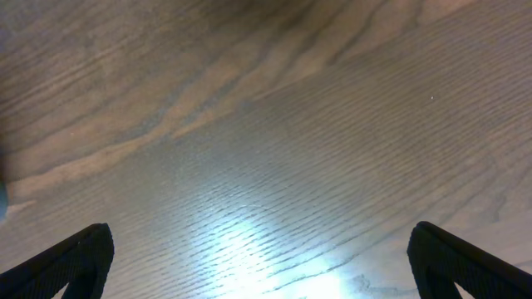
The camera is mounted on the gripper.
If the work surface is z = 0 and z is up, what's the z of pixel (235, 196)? Measured up from the work surface, pixel (235, 196) is at 0.0 in.
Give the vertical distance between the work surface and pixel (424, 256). Relative to the work surface, the height of pixel (424, 256) is 5.8 in.
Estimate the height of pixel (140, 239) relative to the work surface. Relative to the work surface, the height of pixel (140, 239) is 0.0 in.
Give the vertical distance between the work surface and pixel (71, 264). Relative to the work surface, the height of pixel (71, 264) is 6.3 in.
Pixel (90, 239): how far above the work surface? Relative to the work surface, the height of pixel (90, 239) is 6.0 in.
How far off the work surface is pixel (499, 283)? Relative to the work surface, the height of pixel (499, 283) is 6.8 in.
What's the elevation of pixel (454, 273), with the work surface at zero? Measured up from the work surface, pixel (454, 273) is at 6.3 in.
